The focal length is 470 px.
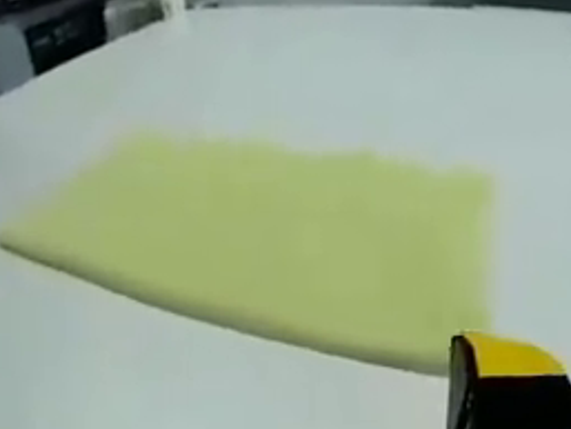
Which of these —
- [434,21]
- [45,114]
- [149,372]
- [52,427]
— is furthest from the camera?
[434,21]

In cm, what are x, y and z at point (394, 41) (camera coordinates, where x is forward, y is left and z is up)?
(79.1, -20.4, 29.9)

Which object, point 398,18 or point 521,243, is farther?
point 398,18

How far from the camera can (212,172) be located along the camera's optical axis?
435mm

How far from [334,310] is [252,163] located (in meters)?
0.203

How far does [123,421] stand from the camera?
0.730ft

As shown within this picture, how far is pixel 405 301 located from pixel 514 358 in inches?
7.48

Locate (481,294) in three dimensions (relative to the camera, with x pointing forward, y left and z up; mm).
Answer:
(284, -127, -55)

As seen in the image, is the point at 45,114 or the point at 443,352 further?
the point at 45,114

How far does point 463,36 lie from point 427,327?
70.1 centimetres

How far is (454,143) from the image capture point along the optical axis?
17.91 inches

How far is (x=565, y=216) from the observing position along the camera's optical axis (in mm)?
340

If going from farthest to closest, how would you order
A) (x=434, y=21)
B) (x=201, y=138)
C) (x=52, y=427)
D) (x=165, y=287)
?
(x=434, y=21), (x=201, y=138), (x=165, y=287), (x=52, y=427)

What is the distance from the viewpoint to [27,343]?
0.263 meters

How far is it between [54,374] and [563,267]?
1.102ft

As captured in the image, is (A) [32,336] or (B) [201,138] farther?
(B) [201,138]

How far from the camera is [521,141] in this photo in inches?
17.71

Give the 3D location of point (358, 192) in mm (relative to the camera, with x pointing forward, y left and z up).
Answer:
(392, -61, 17)

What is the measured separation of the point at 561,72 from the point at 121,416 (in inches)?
27.91

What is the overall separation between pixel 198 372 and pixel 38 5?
240.7 centimetres

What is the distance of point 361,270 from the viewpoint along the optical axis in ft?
1.032

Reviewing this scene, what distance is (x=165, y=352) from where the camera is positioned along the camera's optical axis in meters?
0.264

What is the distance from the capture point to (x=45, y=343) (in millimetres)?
264
